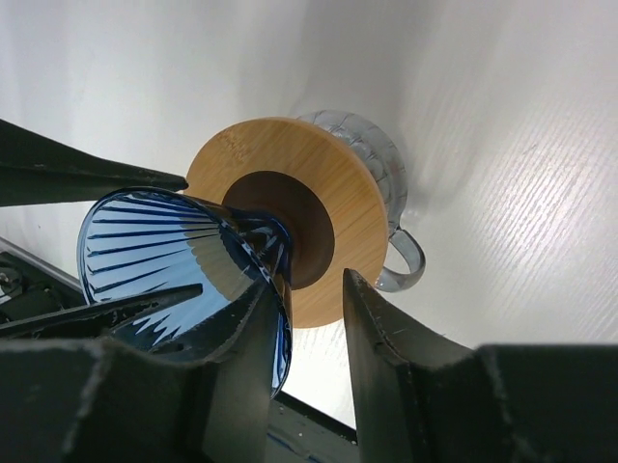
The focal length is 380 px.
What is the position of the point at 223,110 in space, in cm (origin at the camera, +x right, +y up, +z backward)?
(-7.2, 9.9, -30.2)

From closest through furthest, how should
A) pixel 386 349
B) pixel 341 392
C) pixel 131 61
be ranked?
pixel 386 349 < pixel 131 61 < pixel 341 392

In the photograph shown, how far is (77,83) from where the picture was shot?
0.349 m

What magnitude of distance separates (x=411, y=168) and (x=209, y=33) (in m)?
0.182

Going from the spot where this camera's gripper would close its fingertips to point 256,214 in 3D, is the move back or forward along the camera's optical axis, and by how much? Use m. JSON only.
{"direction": "forward", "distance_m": 0.032}

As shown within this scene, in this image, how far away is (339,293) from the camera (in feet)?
0.661

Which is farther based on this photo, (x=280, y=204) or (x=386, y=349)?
(x=280, y=204)

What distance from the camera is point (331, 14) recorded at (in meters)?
0.246

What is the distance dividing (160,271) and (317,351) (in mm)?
233

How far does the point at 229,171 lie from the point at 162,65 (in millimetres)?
173

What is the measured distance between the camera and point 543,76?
0.216m

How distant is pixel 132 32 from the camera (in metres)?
0.307

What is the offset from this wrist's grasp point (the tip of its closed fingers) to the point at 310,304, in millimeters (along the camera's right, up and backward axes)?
(-1, -22, -61)

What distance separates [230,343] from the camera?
77 millimetres

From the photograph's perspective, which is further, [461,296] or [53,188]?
[461,296]

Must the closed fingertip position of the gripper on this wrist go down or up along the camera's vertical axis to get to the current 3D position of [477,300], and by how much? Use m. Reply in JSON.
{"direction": "down", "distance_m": 0.033}

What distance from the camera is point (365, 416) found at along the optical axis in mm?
90

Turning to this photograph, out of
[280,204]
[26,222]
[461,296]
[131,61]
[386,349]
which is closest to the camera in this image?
[386,349]

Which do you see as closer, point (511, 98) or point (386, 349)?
point (386, 349)

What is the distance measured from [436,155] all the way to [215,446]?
0.232 metres

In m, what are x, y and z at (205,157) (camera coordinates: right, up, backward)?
(-0.058, 0.041, -0.201)

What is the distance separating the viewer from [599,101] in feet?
0.690

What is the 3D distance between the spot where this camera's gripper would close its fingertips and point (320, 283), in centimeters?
5.4

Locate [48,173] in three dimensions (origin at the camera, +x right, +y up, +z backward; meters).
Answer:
(-0.081, 0.019, -0.114)

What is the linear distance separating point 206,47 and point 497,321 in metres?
0.304

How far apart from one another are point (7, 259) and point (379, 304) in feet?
1.866

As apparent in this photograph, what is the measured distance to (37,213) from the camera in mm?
448
